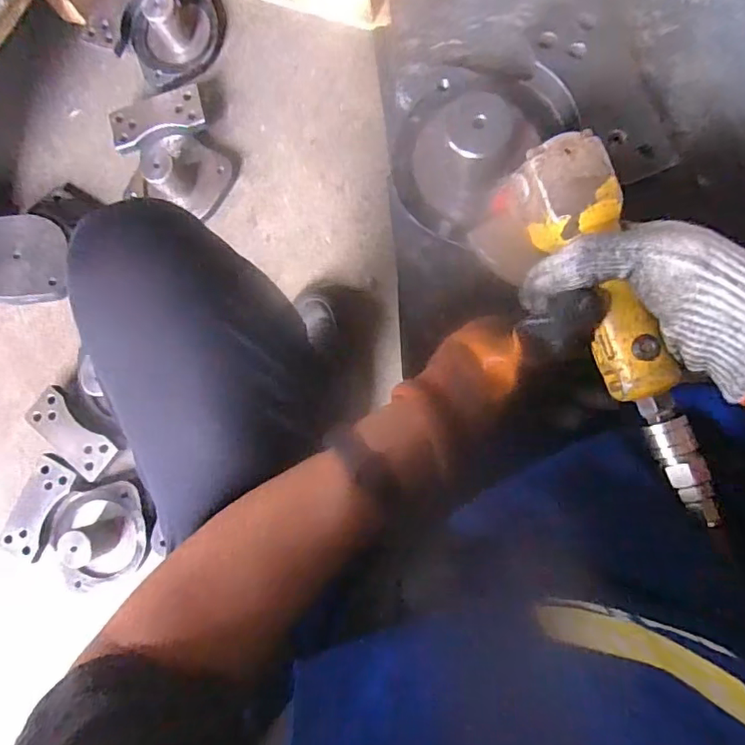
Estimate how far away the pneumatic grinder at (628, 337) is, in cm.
33.0
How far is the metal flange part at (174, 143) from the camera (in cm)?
79.7
